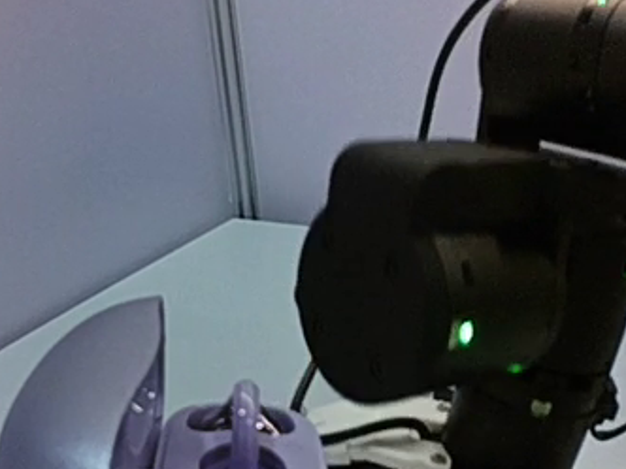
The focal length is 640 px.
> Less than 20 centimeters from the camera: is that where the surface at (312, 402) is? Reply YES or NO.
NO.
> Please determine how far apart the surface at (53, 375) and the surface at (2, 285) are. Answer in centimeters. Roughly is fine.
65 centimeters.
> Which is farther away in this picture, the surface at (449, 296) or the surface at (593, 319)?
The surface at (593, 319).
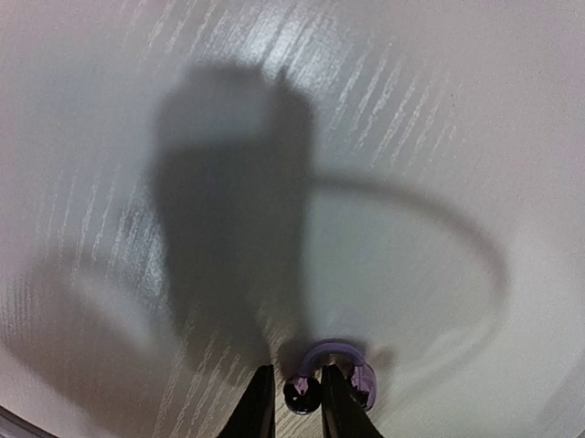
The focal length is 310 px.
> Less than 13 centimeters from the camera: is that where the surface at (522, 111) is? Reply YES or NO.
YES.
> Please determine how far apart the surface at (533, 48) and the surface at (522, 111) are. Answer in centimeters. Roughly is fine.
2 centimeters.
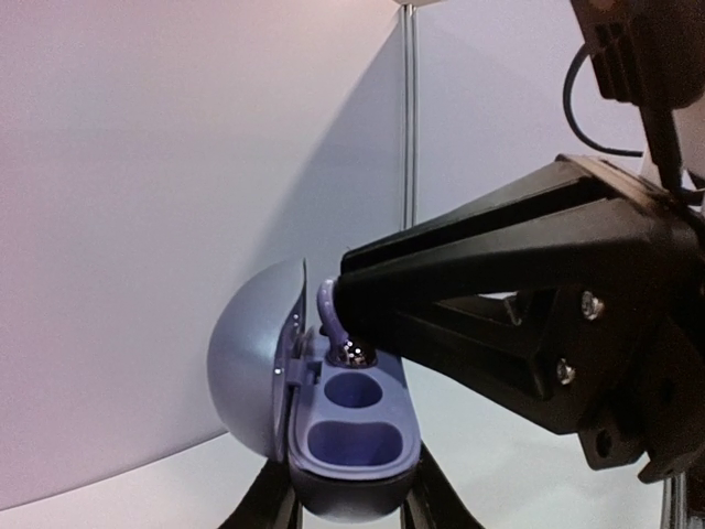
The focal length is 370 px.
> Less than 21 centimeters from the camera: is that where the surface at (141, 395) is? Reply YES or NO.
NO.
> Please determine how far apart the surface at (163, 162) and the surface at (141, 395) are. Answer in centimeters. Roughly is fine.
35 centimeters.
